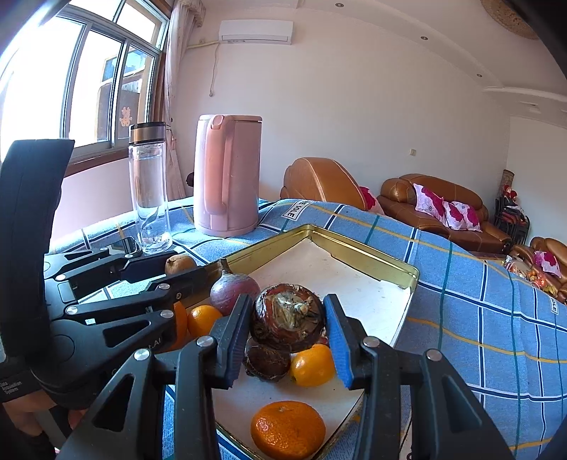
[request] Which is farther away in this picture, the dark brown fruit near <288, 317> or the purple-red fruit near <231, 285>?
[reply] The purple-red fruit
